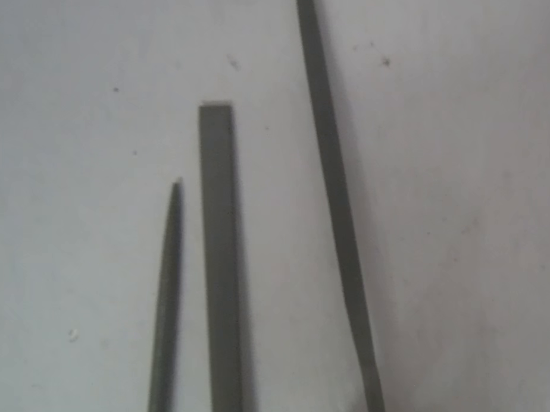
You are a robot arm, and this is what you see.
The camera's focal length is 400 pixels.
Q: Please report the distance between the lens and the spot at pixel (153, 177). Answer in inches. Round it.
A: 4 inches
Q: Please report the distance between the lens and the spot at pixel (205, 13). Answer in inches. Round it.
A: 4 inches
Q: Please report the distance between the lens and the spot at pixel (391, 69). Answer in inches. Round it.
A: 4 inches
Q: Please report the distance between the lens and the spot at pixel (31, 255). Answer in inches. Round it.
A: 5 inches
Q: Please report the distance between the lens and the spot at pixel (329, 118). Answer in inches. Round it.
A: 4 inches
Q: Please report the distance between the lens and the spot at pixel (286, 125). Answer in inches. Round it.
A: 4 inches
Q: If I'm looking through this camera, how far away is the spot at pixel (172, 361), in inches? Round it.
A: 4 inches
